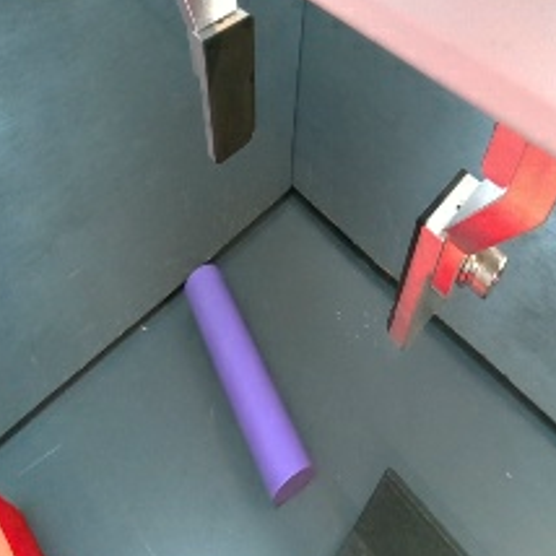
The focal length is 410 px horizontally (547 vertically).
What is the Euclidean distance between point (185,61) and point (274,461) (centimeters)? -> ~26 centimeters
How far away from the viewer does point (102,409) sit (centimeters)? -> ~31 centimeters
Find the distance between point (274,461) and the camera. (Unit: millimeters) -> ~257 millimeters
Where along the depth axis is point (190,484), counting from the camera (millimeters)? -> ~280 millimeters
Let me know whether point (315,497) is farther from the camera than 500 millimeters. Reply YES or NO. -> NO
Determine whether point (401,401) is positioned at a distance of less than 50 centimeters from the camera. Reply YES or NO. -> YES
